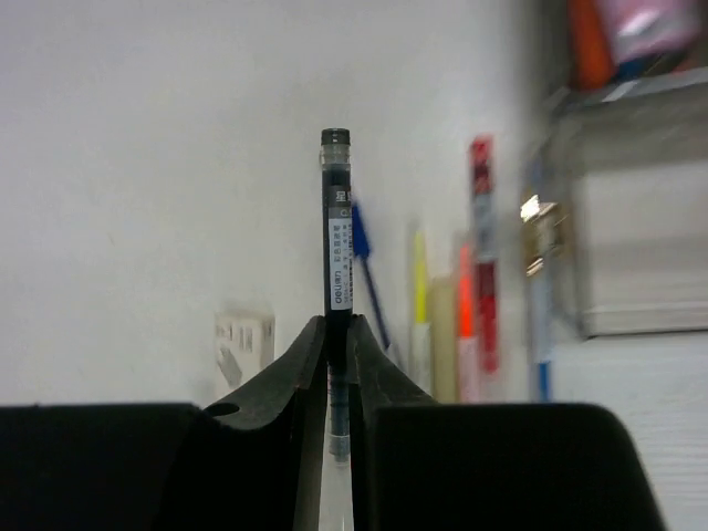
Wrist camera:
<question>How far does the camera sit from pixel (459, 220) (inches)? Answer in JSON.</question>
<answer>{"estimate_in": 8}</answer>
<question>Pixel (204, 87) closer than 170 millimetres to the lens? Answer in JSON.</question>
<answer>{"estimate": false}</answer>
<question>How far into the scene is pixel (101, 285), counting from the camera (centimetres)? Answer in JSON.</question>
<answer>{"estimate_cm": 28}</answer>
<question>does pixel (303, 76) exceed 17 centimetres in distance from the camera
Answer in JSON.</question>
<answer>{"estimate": true}</answer>
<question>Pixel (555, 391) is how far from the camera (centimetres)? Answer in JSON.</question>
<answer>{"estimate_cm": 20}</answer>
